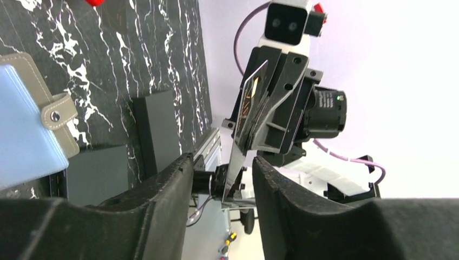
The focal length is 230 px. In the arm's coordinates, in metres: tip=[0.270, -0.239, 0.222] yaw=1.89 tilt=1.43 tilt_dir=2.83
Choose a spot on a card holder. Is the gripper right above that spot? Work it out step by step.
Card holder: at (39, 145)
Where the gripper would land: (20, 155)
Offset right in the picture ~ 0.007 m
Offset up in the picture ~ 0.008 m
Picture right, in the arm's axes = (cos(yaw), sin(yaw)) = (cos(1.89), sin(1.89)) = (-0.314, 0.949)
Picture up, in the arm's axes = (-sin(yaw), cos(yaw)) = (-0.949, -0.314)
Move = offset right * picture right + offset up * picture up = 0.007 * (-0.314, 0.949) + 0.008 * (-0.949, -0.314) = (-0.010, 0.004) m
Goal = tip + move = (0.270, -0.239) + (-0.010, 0.004) = (0.260, -0.235) m
Distance to move = sqrt((-0.010)**2 + 0.004**2) = 0.011 m
Lined up (within 0.02 m)? 0.011 < 0.02, so yes
